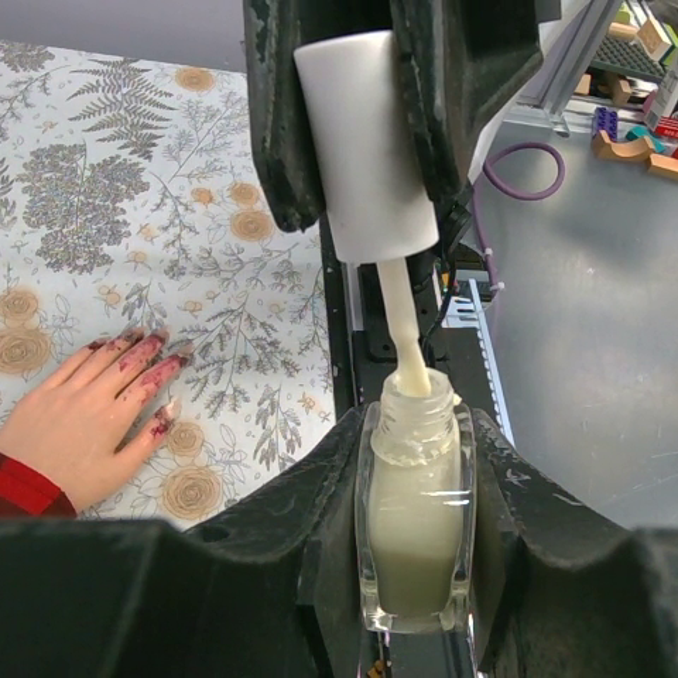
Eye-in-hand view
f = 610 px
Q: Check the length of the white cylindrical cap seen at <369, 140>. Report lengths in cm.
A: 3.0 centimetres end to end.
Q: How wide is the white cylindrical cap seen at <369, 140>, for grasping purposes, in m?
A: 0.014 metres, roughly.
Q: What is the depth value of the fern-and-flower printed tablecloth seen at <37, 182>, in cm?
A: I'd estimate 53.5 centimetres.
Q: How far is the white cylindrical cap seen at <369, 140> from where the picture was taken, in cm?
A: It's 8.3 centimetres away.
